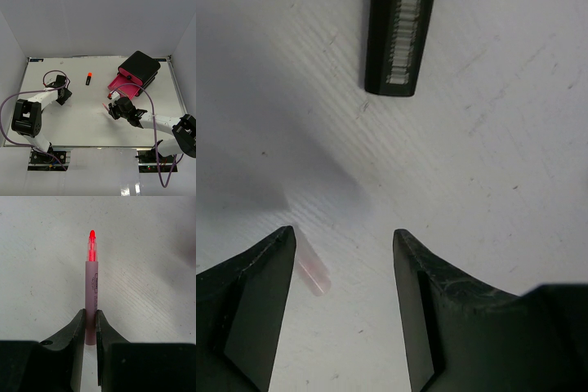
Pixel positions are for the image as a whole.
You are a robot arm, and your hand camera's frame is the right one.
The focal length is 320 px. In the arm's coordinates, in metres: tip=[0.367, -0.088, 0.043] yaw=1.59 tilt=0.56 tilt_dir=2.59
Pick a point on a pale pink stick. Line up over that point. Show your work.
Pale pink stick: at (313, 271)
Where the gripper would land: (329, 212)
Offset right in the image: about -0.011 m
Offset up in the image: about -0.038 m
Image right, in the arm's axes = (cos(yaw), sin(yaw)) = (cos(1.59), sin(1.59)) = (-0.019, 1.000)
Image up, in the arm's axes = (-sin(yaw), cos(yaw)) = (-1.000, -0.019)
Move = offset right * image right + offset up * image up = -0.011 * (-0.019, 1.000) + (-0.038) * (-1.000, -0.019) = (0.038, -0.010) m
New position = tip + move = (0.367, -0.088) + (0.038, -0.010) = (0.405, -0.098) m
Distance to move = sqrt(0.038^2 + (-0.010)^2) = 0.039 m
Lined up already (within 0.02 m)? 0.039 >= 0.02, so no
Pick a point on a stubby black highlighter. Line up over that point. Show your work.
Stubby black highlighter: at (398, 45)
Where the gripper would land: (329, 212)
Offset right in the image: about 0.028 m
Offset up in the image: about 0.080 m
Image right, in the arm's axes = (cos(yaw), sin(yaw)) = (cos(1.59), sin(1.59)) = (-0.019, 1.000)
Image up, in the arm's axes = (-sin(yaw), cos(yaw)) = (-1.000, -0.019)
Move = offset right * image right + offset up * image up = 0.028 * (-0.019, 1.000) + 0.080 * (-1.000, -0.019) = (-0.081, 0.026) m
New position = tip + move = (0.367, -0.088) + (-0.081, 0.026) = (0.286, -0.062) m
Distance to move = sqrt((-0.081)^2 + 0.026^2) = 0.085 m
Lined up already (within 0.02 m)? 0.085 >= 0.02, so no
